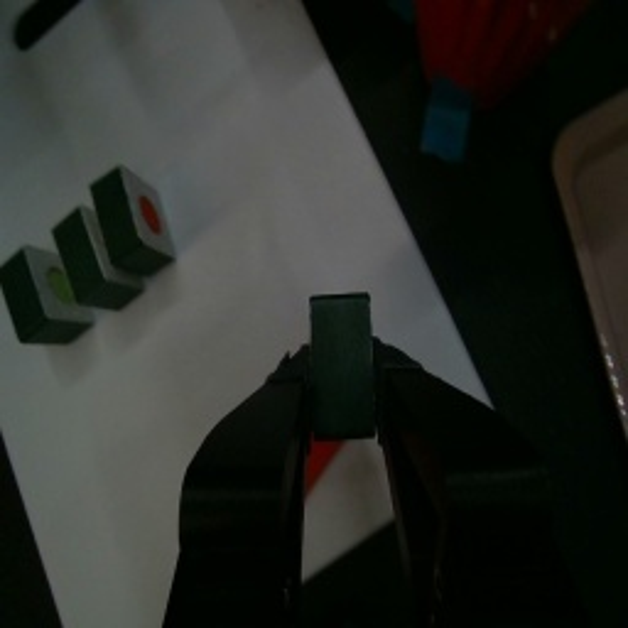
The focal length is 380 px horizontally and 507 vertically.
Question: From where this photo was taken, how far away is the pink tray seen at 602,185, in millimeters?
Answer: Approx. 212 millimeters

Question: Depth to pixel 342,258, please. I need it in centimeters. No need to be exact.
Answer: Approx. 23 centimeters

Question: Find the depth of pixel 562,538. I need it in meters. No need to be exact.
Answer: Approx. 0.21 meters

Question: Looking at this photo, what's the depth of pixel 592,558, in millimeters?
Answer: Approx. 205 millimeters

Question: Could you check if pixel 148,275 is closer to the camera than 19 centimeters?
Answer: No

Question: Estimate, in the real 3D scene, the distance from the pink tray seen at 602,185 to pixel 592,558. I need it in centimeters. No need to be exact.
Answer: Approx. 15 centimeters

